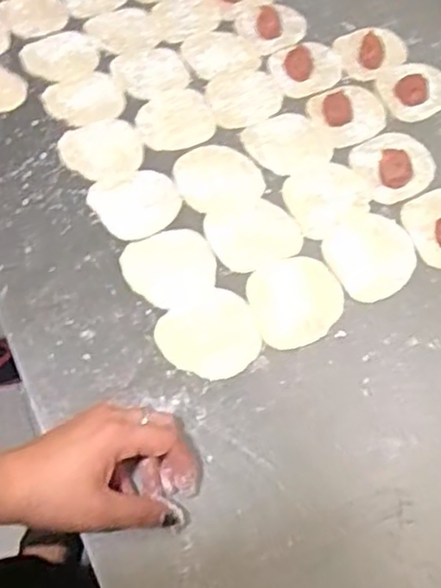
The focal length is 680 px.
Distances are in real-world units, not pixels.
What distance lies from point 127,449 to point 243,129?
0.337 metres

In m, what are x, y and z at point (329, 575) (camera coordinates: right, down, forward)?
(0.071, 0.179, 0.479)

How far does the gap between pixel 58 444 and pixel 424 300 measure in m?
0.307

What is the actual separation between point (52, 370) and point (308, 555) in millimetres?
227

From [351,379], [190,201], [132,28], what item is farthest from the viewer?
[132,28]

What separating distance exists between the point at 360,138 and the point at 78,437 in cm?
38.7

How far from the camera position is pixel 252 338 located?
0.557m

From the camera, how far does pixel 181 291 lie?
577 millimetres

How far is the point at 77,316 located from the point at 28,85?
275 mm

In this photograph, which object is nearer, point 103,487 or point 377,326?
point 103,487

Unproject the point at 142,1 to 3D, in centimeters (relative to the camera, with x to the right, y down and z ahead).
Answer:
(-9.2, -34.1, 75.4)

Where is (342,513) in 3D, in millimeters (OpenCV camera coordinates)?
(84, 146, 496)

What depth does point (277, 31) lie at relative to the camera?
73.0 cm

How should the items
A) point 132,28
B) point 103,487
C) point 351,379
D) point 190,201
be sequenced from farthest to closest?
1. point 132,28
2. point 190,201
3. point 351,379
4. point 103,487

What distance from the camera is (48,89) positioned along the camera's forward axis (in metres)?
0.684

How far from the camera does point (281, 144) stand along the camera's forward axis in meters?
0.657

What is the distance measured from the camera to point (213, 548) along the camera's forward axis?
1.610 feet

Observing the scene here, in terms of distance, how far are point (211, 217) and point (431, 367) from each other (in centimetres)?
22.7

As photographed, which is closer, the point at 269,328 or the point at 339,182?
the point at 269,328

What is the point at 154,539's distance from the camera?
1.619 ft

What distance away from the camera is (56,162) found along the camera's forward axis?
0.643 m

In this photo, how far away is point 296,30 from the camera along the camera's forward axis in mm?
729

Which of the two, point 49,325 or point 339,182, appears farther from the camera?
point 339,182
